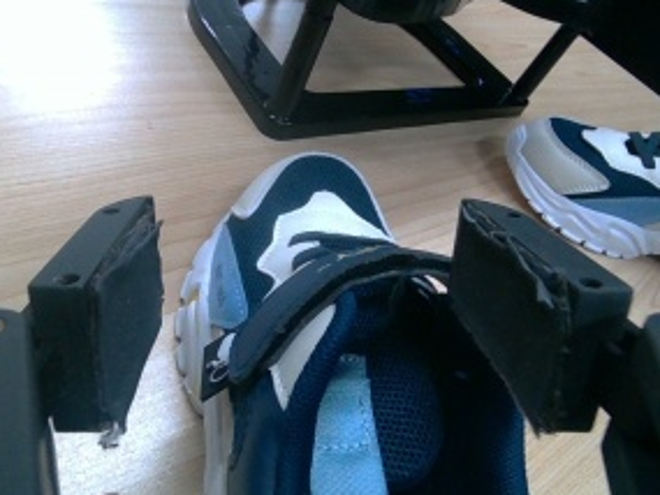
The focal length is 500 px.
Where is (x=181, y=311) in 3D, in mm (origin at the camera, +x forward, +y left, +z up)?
(199, 60, -26)

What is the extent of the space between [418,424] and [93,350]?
104 mm

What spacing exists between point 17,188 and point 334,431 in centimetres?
17.5

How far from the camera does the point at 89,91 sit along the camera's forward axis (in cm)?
26.6

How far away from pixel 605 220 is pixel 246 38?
0.269m

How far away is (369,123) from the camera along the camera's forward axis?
1.123 ft

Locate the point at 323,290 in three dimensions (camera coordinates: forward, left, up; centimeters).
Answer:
(12.8, 0.2, -1.1)

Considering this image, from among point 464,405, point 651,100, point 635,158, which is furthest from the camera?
point 651,100

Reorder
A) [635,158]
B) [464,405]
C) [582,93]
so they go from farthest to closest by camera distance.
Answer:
[582,93], [635,158], [464,405]

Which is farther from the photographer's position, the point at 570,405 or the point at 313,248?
the point at 313,248

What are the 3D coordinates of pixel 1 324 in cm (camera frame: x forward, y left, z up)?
(6.6, 4.7, -1.1)

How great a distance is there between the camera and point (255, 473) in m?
0.107

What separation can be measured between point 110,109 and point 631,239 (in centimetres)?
34.2

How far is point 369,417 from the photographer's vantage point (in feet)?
0.475

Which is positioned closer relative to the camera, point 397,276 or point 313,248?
point 397,276

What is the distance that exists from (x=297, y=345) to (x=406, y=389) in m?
0.045

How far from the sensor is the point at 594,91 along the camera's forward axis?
0.567 metres

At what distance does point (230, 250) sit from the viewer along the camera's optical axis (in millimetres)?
181

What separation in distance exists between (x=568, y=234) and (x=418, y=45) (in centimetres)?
22.7

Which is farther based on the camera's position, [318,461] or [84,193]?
[84,193]

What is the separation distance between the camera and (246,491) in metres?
0.107

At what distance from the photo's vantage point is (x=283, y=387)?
4.51 inches

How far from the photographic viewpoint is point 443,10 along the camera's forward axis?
273 mm
